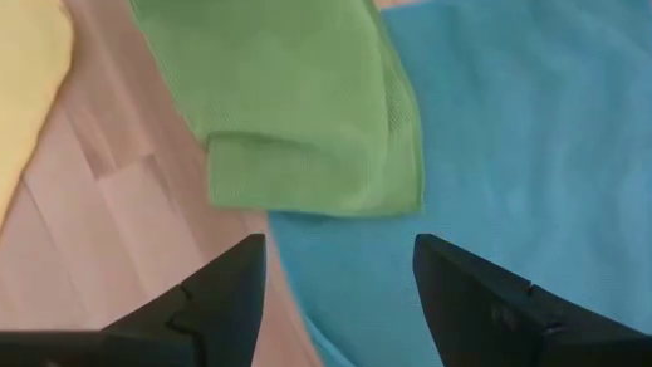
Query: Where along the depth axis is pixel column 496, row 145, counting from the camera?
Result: 277 mm
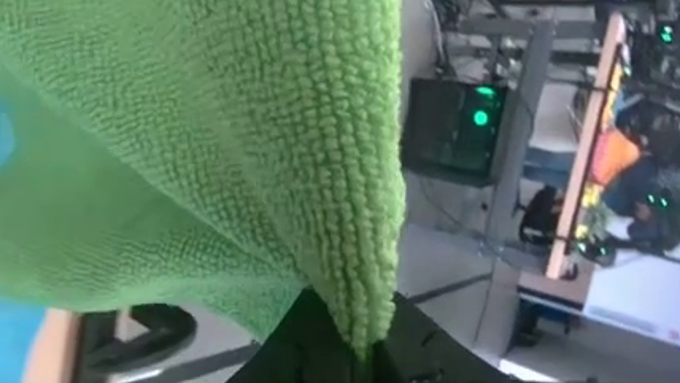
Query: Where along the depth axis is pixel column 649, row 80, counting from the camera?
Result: 2716 mm
